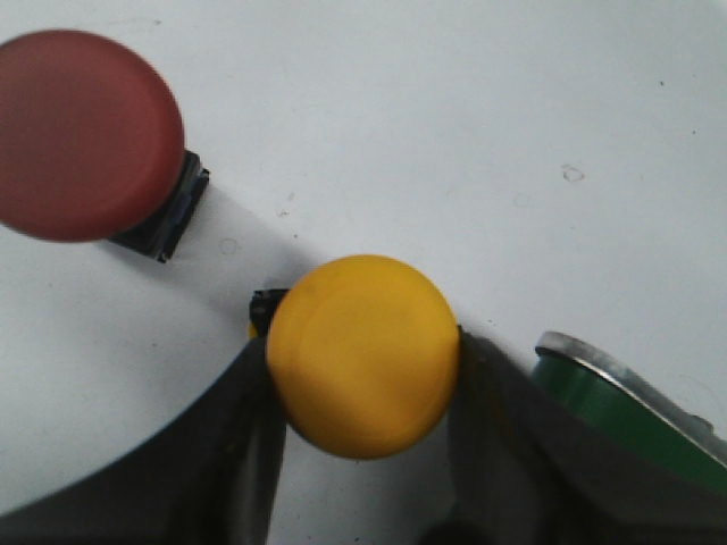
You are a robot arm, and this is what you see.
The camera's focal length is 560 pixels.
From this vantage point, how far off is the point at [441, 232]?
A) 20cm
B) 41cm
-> A
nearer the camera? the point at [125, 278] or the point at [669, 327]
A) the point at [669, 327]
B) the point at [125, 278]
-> B
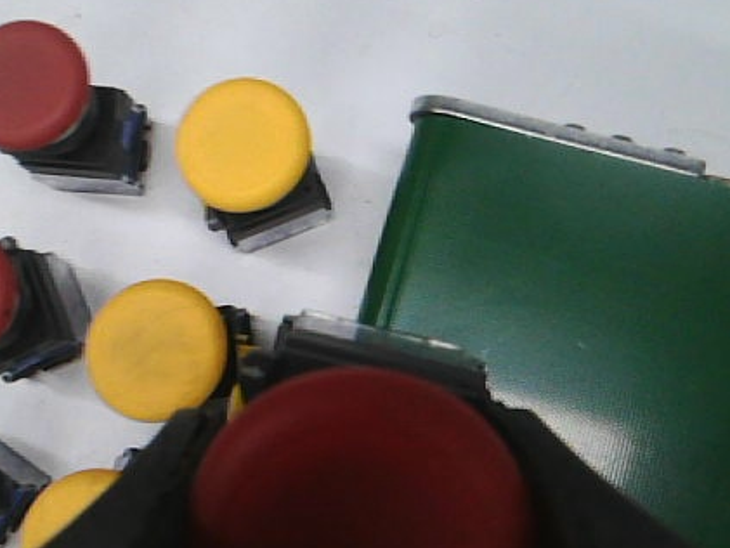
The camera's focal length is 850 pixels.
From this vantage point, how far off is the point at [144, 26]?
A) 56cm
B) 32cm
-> B
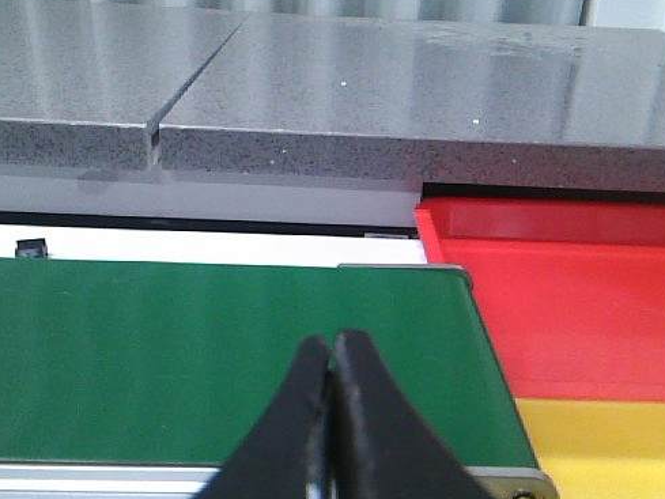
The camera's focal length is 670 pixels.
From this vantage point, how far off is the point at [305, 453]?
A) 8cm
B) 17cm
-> A
